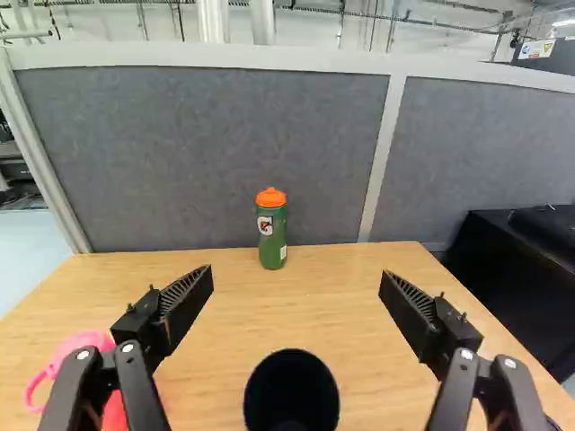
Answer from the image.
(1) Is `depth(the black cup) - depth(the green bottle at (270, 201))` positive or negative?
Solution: Negative.
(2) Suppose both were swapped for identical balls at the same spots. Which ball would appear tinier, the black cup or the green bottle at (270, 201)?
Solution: The green bottle.
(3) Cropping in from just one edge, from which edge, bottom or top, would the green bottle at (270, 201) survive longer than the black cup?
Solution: Bottom.
